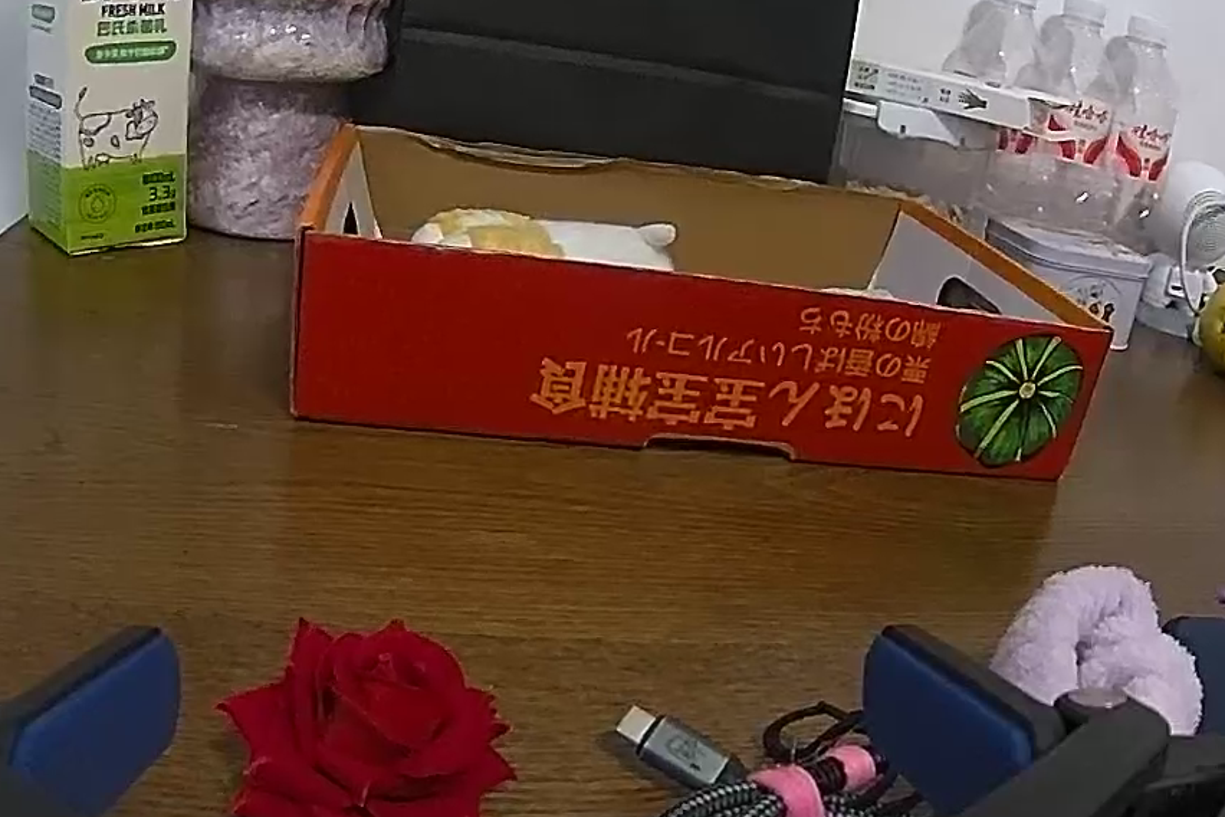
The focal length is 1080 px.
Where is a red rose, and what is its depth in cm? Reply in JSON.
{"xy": [371, 745], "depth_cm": 19.4}
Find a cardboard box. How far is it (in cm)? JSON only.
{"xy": [962, 363], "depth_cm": 39.1}
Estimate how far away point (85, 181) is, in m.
0.514
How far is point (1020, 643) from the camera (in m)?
0.215
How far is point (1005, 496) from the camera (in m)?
0.401
